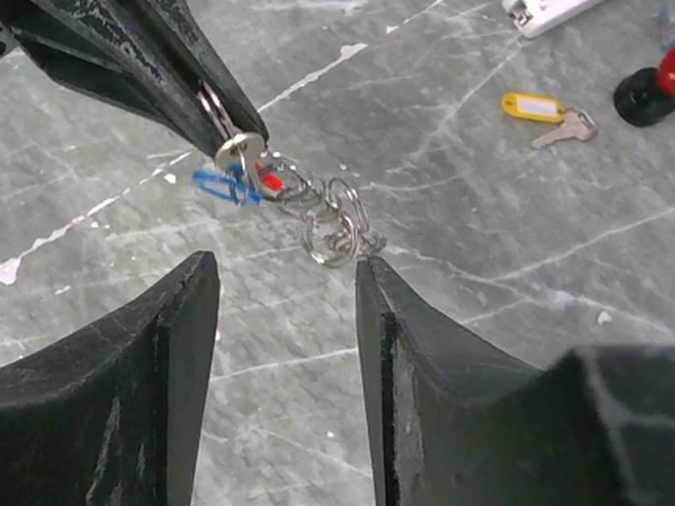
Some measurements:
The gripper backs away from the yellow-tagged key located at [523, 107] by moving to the left.
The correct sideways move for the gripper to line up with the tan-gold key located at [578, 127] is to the right.
